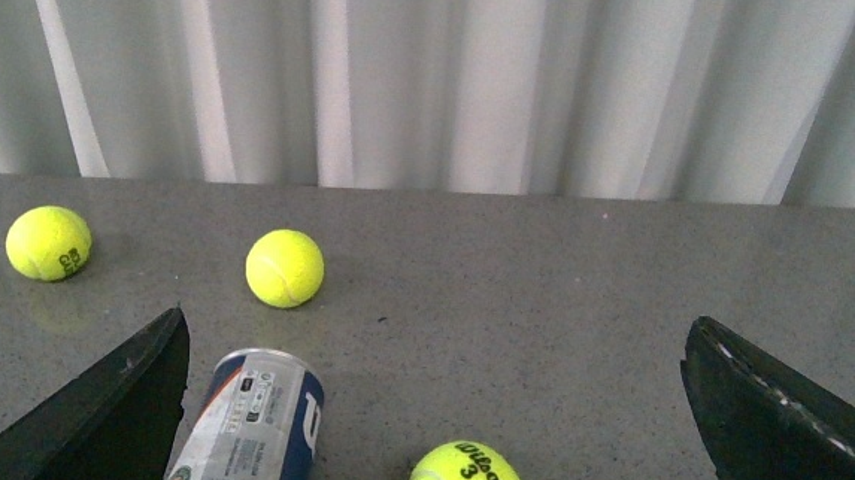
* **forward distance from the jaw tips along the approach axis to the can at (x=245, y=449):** 0.139 meters
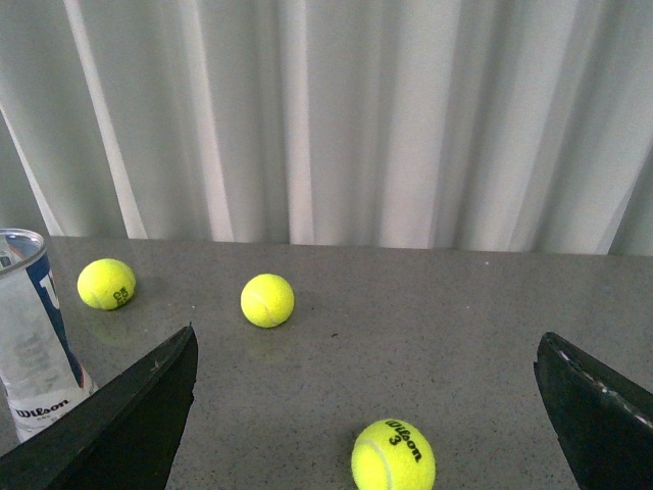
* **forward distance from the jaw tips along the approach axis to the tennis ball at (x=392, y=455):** 0.115 meters
